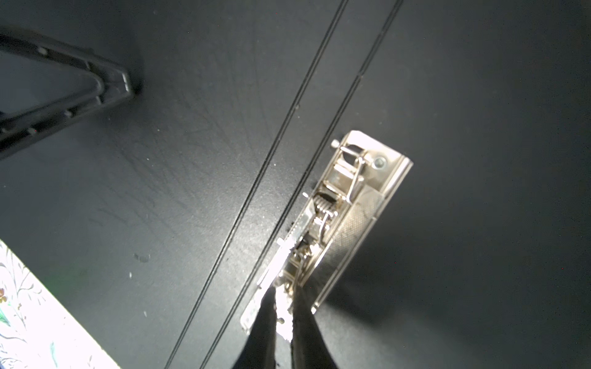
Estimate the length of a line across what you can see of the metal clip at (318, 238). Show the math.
Physical span ≈ 3.1 cm
Endpoints: (294, 223), (350, 260)
Span in pixels = sqrt((350 - 294)^2 + (260 - 223)^2) = 67 px
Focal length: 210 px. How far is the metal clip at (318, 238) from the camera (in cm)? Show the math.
Depth = focal length * physical span / span in pixels = 210 * 3.1 / 67 = 9.7 cm
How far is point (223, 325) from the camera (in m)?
0.117
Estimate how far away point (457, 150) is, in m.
0.079
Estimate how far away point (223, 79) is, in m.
0.106
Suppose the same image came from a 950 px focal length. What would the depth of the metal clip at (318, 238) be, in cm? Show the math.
Depth = focal length * physical span / span in pixels = 950 * 3.1 / 67 = 44.0 cm
